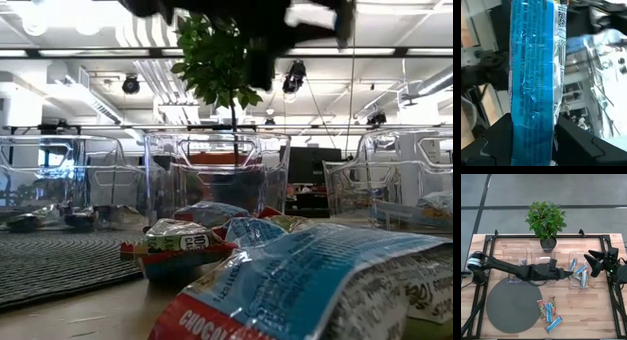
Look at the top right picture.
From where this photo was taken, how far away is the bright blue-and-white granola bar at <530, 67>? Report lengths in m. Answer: 0.096
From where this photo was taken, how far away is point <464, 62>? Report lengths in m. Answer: 0.426
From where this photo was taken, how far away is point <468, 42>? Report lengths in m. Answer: 0.530
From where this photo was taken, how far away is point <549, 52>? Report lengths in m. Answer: 0.097
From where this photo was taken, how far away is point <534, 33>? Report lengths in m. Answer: 0.097
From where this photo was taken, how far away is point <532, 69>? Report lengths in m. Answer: 0.096
